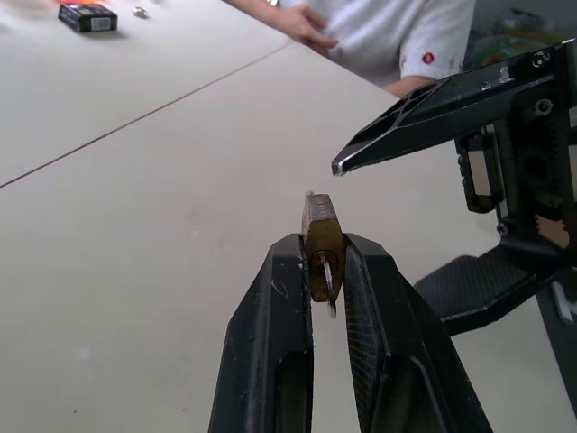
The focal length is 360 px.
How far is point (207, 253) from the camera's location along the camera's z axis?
22.0 centimetres

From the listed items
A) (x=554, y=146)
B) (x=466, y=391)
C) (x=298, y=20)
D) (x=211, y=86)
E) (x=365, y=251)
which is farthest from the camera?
(x=298, y=20)

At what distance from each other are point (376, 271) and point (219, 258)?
0.522 ft

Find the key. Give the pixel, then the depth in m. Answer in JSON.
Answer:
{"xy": [328, 277], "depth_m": 0.093}

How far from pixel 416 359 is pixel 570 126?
9.6 cm

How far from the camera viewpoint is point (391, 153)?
10.8 cm

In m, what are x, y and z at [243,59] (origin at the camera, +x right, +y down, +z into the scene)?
(-0.057, -0.202, 0.448)

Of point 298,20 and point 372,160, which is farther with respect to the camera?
point 298,20

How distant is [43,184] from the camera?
209mm

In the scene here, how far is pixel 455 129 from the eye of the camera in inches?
4.32

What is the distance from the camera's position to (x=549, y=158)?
117 millimetres

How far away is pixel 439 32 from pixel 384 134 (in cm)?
73.6

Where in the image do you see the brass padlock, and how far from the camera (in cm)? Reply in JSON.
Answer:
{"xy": [321, 237], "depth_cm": 9.3}

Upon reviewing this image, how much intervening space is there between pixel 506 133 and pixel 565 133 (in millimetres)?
19

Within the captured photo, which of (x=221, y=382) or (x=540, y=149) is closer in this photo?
(x=221, y=382)

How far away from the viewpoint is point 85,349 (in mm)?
156

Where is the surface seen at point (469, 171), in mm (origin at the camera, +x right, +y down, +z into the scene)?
(77, -20, 150)

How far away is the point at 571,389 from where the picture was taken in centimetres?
22.9

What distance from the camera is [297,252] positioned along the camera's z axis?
8.4 cm
